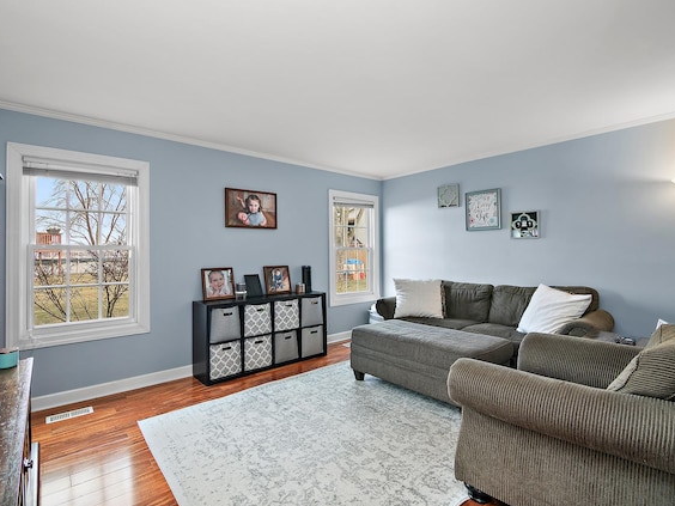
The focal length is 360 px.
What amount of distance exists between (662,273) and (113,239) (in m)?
4.80

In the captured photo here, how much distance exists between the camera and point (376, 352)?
3.18m

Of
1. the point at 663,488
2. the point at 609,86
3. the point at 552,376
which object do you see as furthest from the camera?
the point at 609,86

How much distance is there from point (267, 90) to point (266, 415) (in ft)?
7.73

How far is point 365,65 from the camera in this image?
221 centimetres

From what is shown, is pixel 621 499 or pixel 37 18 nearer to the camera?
pixel 621 499

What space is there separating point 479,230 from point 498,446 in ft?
10.1

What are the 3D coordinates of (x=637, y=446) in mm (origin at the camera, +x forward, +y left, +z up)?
(1231, -1010, -653)

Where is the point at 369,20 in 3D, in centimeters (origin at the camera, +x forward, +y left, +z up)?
(178, -16, 114)

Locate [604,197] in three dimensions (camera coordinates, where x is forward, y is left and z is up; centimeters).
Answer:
(340, -249, 51)

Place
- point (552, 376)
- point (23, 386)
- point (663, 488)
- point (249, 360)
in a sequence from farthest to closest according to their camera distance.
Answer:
point (249, 360) > point (552, 376) > point (23, 386) > point (663, 488)

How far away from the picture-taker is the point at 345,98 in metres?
2.69

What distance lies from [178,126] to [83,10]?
62.5 inches

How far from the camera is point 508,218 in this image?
411cm

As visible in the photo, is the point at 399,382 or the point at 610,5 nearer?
the point at 610,5

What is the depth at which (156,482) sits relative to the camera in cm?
196

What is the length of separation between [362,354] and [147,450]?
1768 mm

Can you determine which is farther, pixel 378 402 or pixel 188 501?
pixel 378 402

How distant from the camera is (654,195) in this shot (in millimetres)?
3140

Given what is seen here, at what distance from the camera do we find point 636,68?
229 centimetres

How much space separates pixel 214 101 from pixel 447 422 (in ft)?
9.42

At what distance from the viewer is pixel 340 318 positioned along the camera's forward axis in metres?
4.95

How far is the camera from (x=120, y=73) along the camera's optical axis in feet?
7.46
